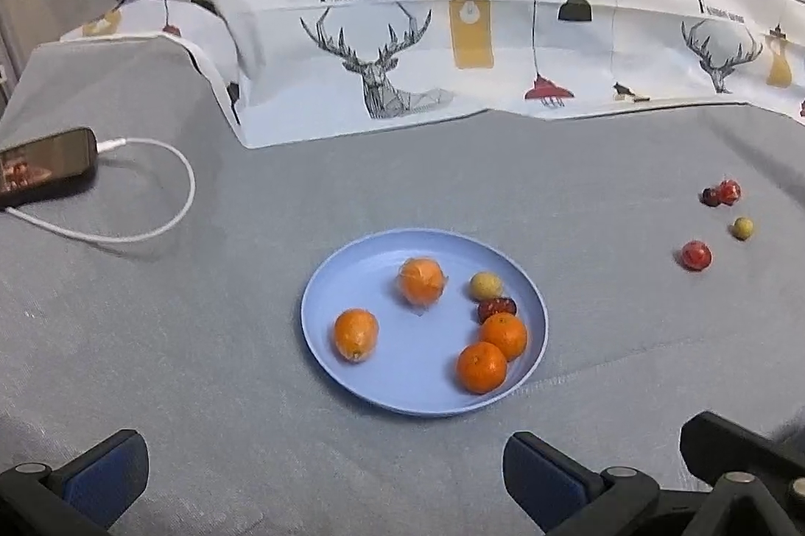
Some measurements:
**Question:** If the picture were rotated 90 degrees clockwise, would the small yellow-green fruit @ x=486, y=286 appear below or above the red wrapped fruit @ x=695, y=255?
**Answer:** above

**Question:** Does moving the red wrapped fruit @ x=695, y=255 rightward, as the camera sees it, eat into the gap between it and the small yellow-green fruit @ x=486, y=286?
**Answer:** no

